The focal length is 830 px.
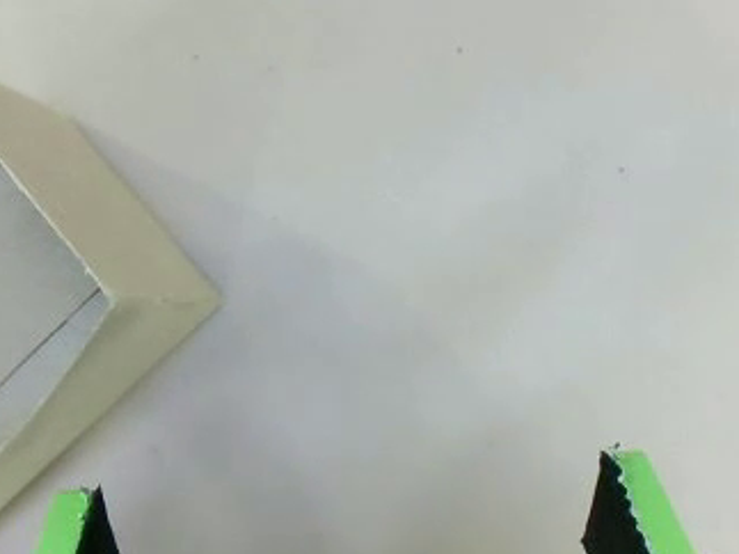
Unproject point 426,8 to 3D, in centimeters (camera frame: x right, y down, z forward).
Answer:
(1.8, -8.1, 24.2)

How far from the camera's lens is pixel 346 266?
239mm

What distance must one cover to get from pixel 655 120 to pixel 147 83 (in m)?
0.15

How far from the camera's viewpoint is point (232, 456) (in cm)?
23.8

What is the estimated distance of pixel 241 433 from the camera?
9.38 inches

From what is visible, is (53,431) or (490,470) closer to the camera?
(53,431)

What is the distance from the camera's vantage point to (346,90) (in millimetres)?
242

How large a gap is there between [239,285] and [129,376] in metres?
0.04

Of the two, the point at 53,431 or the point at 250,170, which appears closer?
the point at 53,431

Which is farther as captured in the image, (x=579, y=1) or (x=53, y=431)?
(x=579, y=1)

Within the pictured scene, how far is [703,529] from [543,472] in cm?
5.4

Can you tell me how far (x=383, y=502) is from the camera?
23.4 cm

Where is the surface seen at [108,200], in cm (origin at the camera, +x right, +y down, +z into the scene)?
(-7.0, -2.1, 21.4)

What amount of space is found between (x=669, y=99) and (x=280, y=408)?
0.15 m

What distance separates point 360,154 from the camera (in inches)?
9.48

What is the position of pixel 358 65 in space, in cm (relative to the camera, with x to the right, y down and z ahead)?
(-0.3, -6.3, 24.2)

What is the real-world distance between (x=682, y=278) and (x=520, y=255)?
49mm

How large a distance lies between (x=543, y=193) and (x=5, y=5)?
186mm

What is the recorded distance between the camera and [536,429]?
0.764 ft

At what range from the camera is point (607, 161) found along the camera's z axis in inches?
9.29

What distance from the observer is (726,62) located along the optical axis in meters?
0.23
